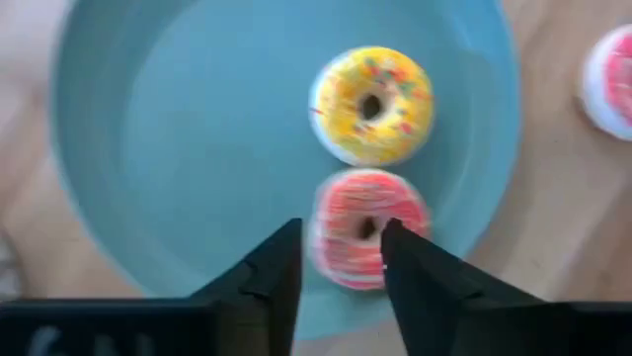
Prompt: The yellow donut at (372, 104) closer than 2 cm to the fingertips? Return JSON.
Response: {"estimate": false}

